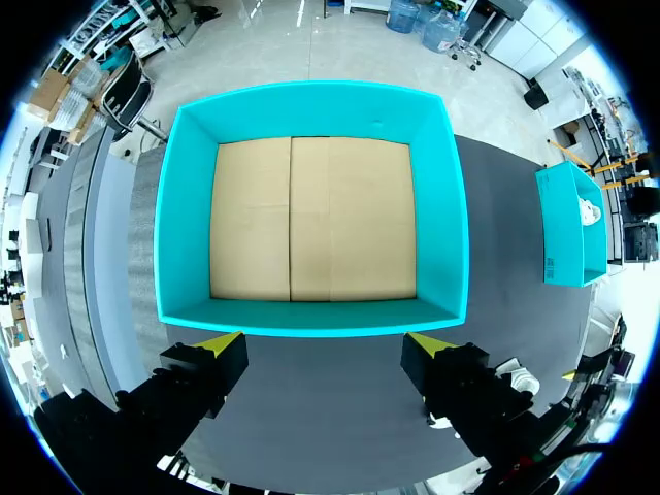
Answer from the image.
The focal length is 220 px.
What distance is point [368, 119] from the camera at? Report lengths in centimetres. 28.4 centimetres
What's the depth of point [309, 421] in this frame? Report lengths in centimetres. 34.4 centimetres
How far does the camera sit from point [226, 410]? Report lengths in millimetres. 342 millimetres
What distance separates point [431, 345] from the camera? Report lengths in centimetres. 7.9 centimetres
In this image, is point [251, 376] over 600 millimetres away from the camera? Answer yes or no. no
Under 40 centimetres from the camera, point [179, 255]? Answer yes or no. yes
